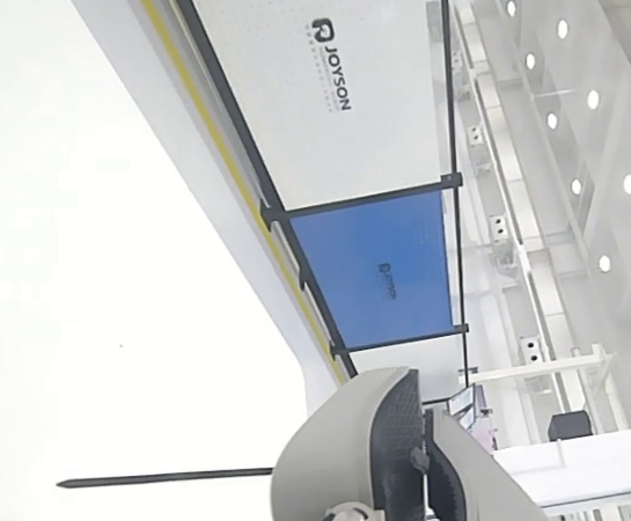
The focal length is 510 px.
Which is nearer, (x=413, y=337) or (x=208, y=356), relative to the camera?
(x=208, y=356)

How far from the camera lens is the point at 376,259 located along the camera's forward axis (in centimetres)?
245.3

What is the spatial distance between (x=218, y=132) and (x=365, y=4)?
2.202 ft

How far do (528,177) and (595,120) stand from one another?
854 mm

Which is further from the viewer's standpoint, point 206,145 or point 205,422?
point 206,145

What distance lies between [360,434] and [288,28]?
1.977m

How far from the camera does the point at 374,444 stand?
0.315ft

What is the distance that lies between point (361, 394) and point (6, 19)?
309 mm

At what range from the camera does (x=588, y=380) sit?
4.500 m

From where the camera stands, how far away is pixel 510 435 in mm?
4345

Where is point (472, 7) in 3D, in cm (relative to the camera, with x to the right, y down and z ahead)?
(189.8, -276.6, 651.6)

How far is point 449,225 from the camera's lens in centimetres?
240.0

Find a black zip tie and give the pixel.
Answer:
[163,478]

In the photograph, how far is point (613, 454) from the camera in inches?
113.27

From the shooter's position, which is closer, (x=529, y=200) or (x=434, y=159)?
(x=434, y=159)

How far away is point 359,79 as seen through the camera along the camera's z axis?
78.97 inches

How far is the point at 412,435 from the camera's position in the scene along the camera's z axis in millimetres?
112

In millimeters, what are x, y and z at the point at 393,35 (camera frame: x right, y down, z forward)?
(289, -709, 1924)
